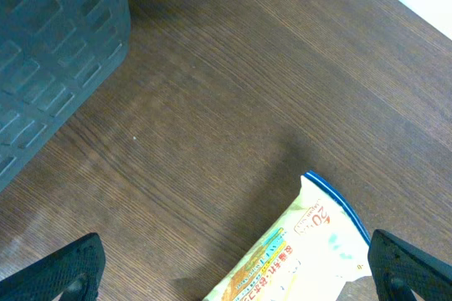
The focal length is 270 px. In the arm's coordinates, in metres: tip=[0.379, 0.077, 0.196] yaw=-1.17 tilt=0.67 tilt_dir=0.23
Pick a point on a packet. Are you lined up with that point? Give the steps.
Packet: pixel (305, 257)
Going straight down, the gripper lands at: (210, 219)
Error right in the image ~ 0.092 m
Error up in the image ~ -0.035 m
Image right, in the arm's axes = (cos(yaw), sin(yaw)) = (cos(-1.17), sin(-1.17)) = (0.390, -0.921)
Image up, in the arm's axes = (-sin(yaw), cos(yaw)) = (0.921, 0.390)
Move = error right * image right + error up * image up = 0.092 * (0.390, -0.921) + (-0.035) * (0.921, 0.390) = (0.004, -0.098) m
Target = tip + move = (0.379, 0.077) + (0.004, -0.098) = (0.383, -0.021) m
Length of the move = sqrt(0.004**2 + (-0.098)**2) = 0.098 m
Lined up (within 0.02 m)? 0.098 >= 0.02, so no
